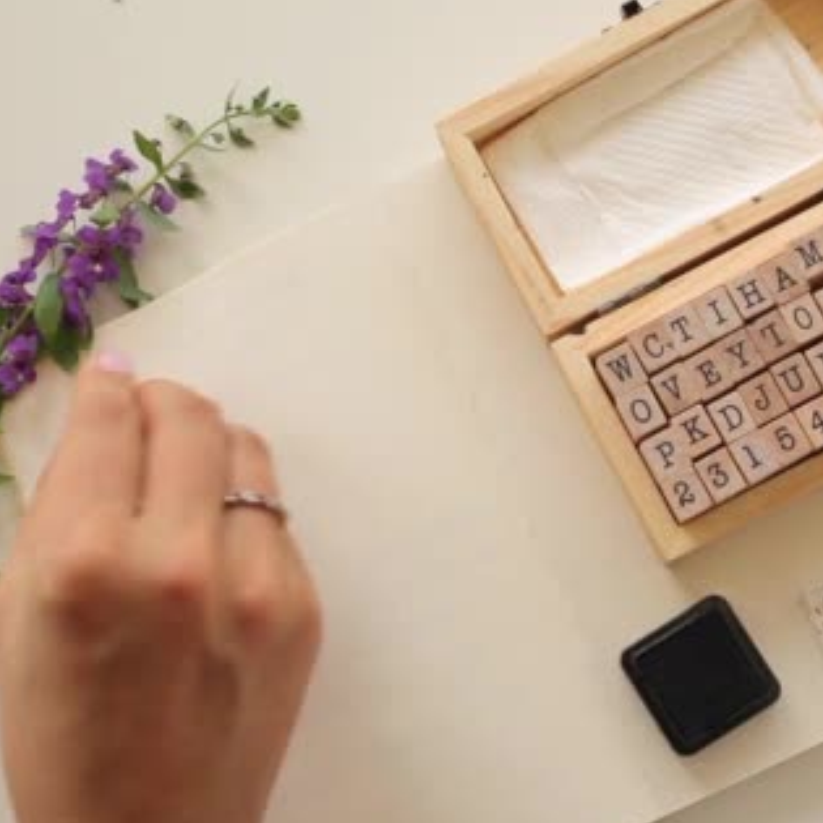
I need the width of the square ink pad case at pixel <701, 675>. Use centimeters.
Answer:
3.5 centimeters
Let me know the depth of the white paper insert in lid at pixel <667, 142>. Use centimeters.
Answer:
48.7 centimeters
What's the length of the vector from the white paper insert in lid at pixel <667, 142> to the square ink pad case at pixel <701, 675>, in centimeters?
Answer:
14.7 centimeters
